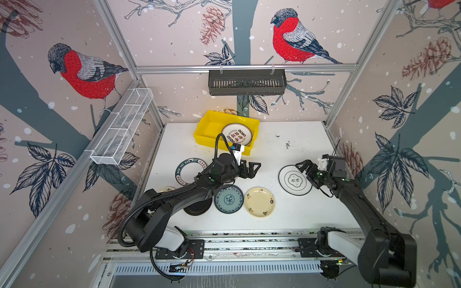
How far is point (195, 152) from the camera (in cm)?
111.6
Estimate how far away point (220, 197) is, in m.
0.90
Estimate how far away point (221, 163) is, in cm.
63.5
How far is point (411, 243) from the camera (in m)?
0.40
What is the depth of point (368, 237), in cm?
42.1
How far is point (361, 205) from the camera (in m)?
0.51
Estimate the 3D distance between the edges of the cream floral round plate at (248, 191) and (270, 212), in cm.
14.3
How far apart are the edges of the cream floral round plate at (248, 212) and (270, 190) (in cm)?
15.8
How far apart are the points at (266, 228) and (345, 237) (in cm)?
32.6
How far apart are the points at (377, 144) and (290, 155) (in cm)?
43.3
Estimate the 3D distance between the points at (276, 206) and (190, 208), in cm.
42.4
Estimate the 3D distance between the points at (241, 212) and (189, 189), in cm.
39.5
